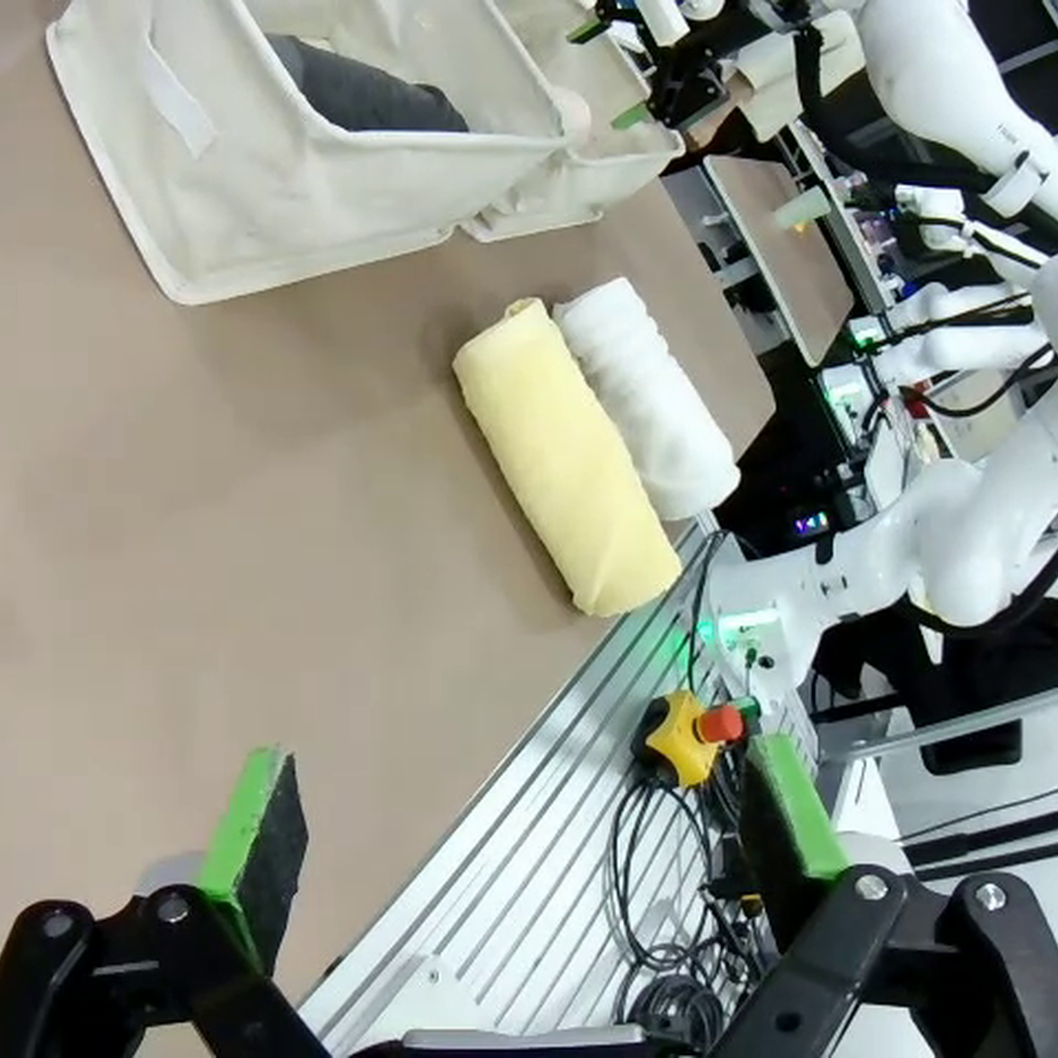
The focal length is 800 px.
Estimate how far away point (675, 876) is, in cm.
80.9
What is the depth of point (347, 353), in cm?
47.3
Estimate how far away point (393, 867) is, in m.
0.382
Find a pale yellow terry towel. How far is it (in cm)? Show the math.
Position in the image: (563, 457)
Opposite edges: (491, 326), (642, 603)
Size in pixels = √((642 − 491)² + (603 − 326)²) = 315 px
True size ≈ 20.9 cm
Depth = focal length × true size / size in pixels = 800 × 20.9 / 315 = 53.1 cm
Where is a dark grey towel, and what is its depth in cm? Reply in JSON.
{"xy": [358, 98], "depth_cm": 43.4}
